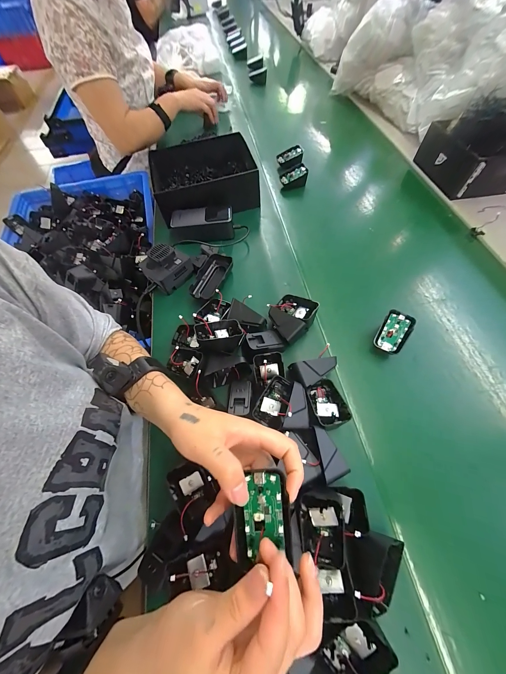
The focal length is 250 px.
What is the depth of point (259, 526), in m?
0.186
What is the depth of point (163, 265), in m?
0.456
